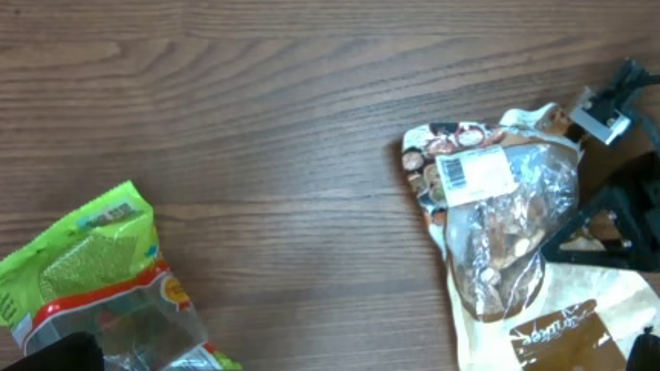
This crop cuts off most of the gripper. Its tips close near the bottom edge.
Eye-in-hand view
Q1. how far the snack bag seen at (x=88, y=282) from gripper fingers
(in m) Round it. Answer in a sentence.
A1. The gap between the jaw tips and the snack bag seen at (x=88, y=282) is about 0.27 metres.

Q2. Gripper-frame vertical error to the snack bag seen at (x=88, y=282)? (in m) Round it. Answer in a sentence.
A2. The gripper's vertical error to the snack bag seen at (x=88, y=282), expressed in its own frame, is 0.12 metres down.

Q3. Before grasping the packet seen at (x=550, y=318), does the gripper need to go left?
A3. no

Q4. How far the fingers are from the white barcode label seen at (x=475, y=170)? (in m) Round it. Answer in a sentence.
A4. The white barcode label seen at (x=475, y=170) is located 0.29 metres from the end effector's fingertips.

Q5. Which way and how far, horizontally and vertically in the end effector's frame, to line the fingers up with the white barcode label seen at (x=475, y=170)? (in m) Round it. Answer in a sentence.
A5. The in-plane displacement from the gripper axis to the white barcode label seen at (x=475, y=170) amounts to 0.09 metres right and 0.08 metres down.

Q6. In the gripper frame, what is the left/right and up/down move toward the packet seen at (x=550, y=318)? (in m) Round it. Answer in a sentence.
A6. The alignment correction needed for the packet seen at (x=550, y=318) in the gripper frame is 0.16 metres right and 0.20 metres down.

